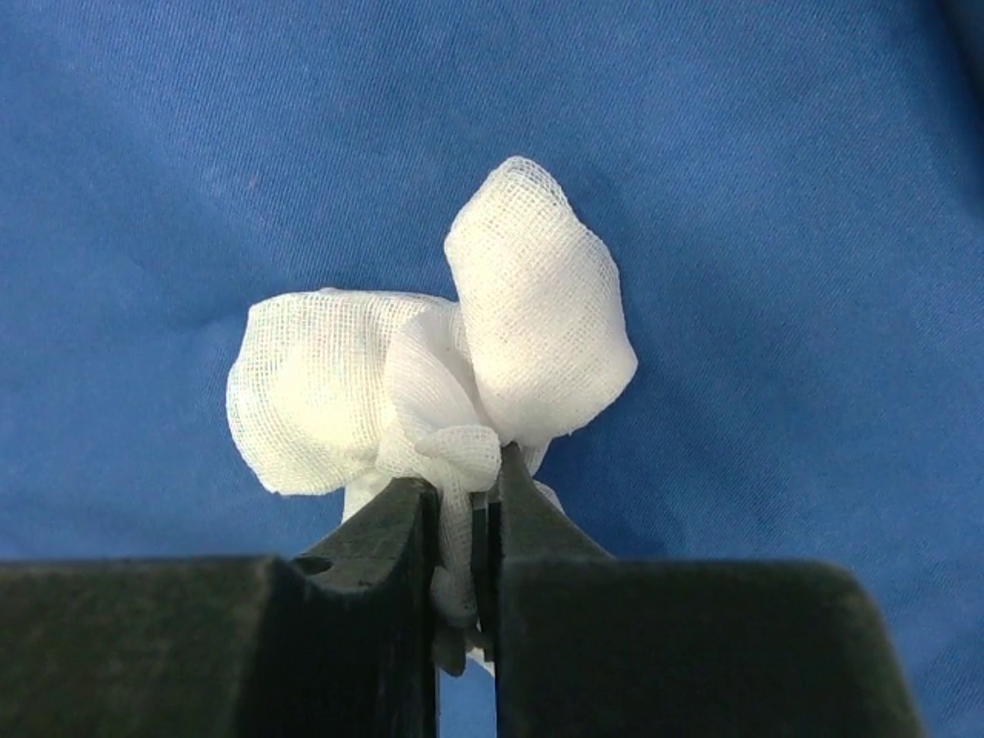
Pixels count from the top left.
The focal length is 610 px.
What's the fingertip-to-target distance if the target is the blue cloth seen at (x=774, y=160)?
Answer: 9.1 cm.
